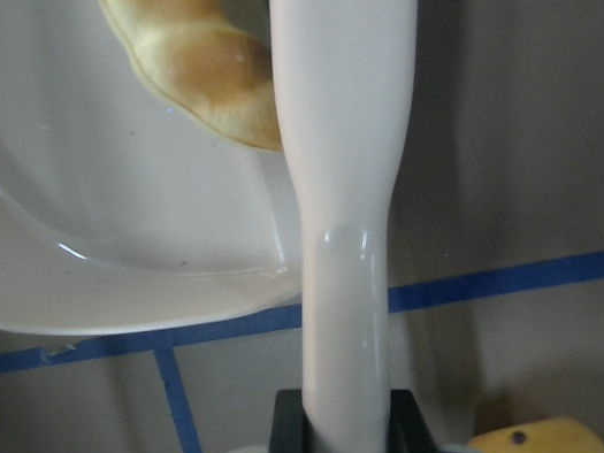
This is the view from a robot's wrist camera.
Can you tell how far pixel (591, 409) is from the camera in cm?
That's 19.5 centimeters.
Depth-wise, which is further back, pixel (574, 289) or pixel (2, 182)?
Pixel (2, 182), by depth.
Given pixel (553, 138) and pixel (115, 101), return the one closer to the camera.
Pixel (553, 138) is closest.
